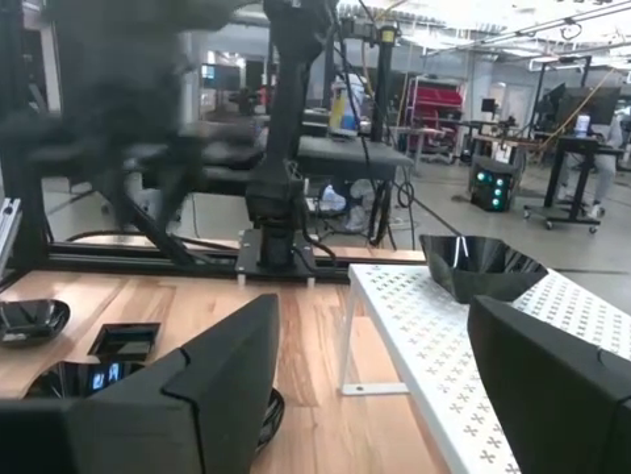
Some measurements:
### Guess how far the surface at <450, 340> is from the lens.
28.4 centimetres

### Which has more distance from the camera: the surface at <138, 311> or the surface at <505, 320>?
the surface at <138, 311>

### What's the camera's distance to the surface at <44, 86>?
60.2 centimetres

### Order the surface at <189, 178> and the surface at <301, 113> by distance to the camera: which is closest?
the surface at <189, 178>

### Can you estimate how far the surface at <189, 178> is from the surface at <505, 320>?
30.4 centimetres

